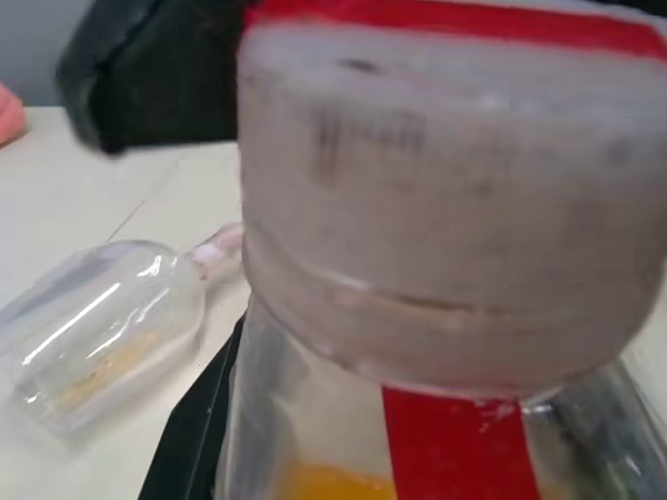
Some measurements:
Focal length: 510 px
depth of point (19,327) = 0.219 metres.
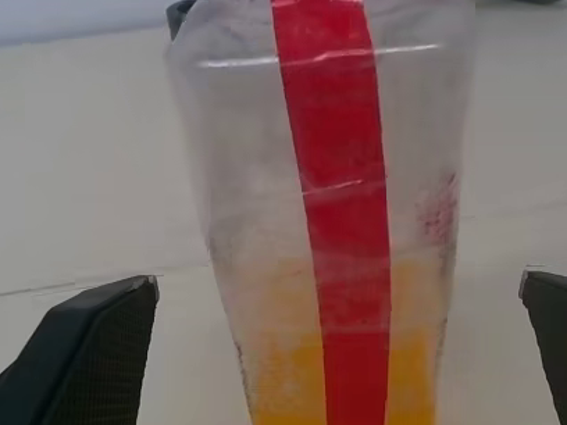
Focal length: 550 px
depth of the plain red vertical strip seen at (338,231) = 0.094 metres.
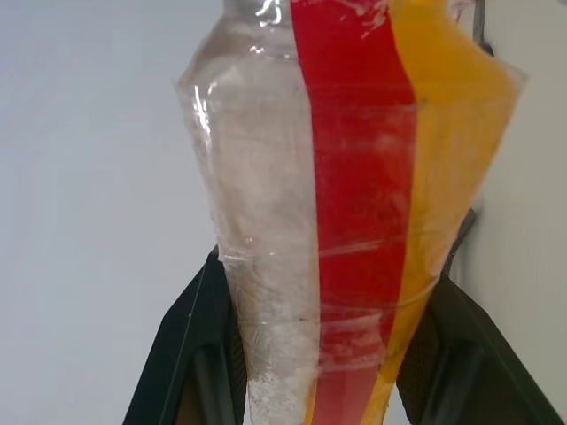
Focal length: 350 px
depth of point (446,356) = 0.063 metres.
